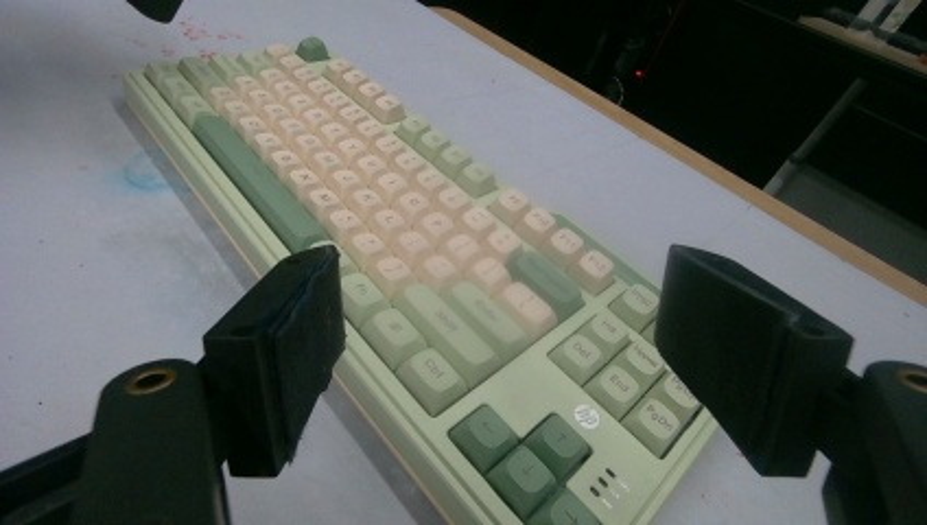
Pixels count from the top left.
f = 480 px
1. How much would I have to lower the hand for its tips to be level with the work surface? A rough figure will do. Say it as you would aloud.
Four inches
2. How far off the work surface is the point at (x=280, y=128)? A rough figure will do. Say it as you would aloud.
One inch
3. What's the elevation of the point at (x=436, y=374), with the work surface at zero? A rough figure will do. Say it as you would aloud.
One inch
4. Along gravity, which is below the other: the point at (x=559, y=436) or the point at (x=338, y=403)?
The point at (x=338, y=403)
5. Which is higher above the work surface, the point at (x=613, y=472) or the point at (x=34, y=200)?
The point at (x=613, y=472)
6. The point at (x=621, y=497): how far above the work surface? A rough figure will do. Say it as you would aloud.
One inch
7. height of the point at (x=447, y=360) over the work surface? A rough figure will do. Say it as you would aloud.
One inch
